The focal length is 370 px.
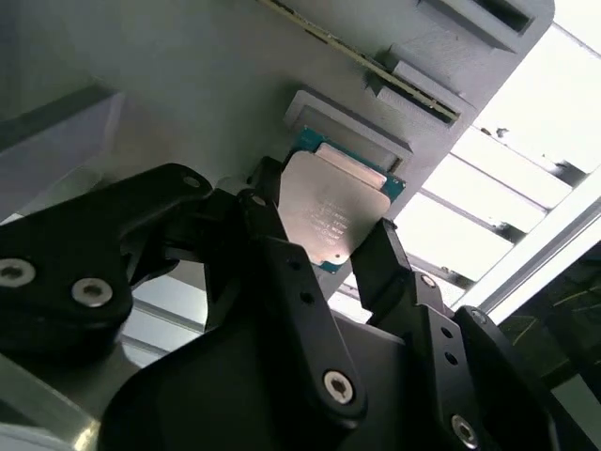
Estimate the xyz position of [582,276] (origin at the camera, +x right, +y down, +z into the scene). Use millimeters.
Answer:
(923, 173, 1196)

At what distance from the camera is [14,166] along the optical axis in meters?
0.115

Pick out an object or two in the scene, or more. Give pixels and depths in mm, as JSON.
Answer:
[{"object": "cpu", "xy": [329, 202], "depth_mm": 141}]

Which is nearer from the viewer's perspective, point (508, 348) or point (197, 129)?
point (508, 348)

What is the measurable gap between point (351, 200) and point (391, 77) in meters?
0.046

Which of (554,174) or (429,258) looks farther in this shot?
(429,258)

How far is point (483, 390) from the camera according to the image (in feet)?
0.312

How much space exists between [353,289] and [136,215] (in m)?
0.167

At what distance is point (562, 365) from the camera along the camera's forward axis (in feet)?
4.907

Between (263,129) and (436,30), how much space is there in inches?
3.21

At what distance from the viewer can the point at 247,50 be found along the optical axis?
153 mm

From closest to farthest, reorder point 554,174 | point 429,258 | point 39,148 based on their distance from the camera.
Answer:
point 39,148
point 554,174
point 429,258

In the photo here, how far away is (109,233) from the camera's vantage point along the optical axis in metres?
0.074

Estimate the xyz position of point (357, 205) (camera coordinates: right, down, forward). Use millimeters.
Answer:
(22, -7, 141)

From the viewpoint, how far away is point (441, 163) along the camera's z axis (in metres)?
0.182

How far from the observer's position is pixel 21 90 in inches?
6.58

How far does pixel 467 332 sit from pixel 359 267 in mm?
50

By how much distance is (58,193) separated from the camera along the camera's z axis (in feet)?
0.639
